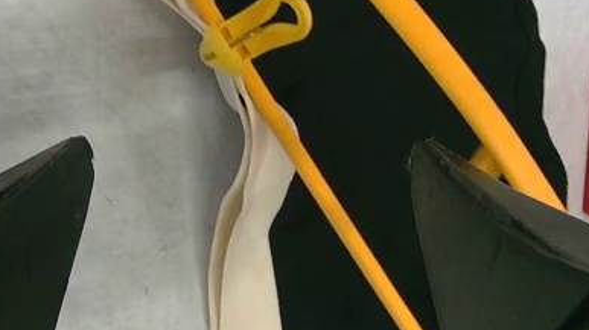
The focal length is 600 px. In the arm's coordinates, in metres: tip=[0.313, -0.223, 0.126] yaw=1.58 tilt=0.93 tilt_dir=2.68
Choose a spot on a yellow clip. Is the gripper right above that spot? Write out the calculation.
Yellow clip: at (244, 37)
Going straight down, the gripper lands at: (125, 102)
Gap right in the picture: about 0.016 m
Gap up in the picture: about 0.027 m
Picture right, in the arm's axes = (cos(yaw), sin(yaw)) = (cos(1.58), sin(1.58)) = (-0.009, 1.000)
Picture up, in the arm's axes = (-sin(yaw), cos(yaw)) = (-1.000, -0.009)
Move = gap right * picture right + gap up * picture up = 0.016 * (-0.009, 1.000) + 0.027 * (-1.000, -0.009) = (-0.027, 0.016) m
New position = tip + move = (0.313, -0.223) + (-0.027, 0.016) = (0.286, -0.207) m
Length of the move = sqrt((-0.027)^2 + 0.016^2) = 0.031 m
Lined up (within 0.02 m)? 0.031 >= 0.02, so no
